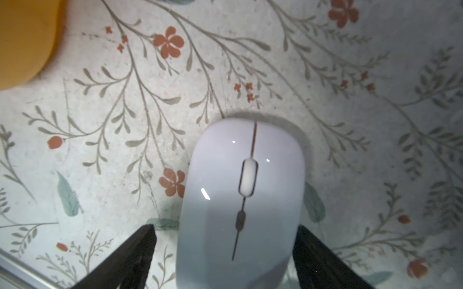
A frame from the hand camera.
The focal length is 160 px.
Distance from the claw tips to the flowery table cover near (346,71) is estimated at 10.4 centimetres.
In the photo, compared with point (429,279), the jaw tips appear higher.
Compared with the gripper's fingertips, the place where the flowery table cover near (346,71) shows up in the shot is higher.
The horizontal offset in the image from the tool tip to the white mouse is 0.7 centimetres to the right.
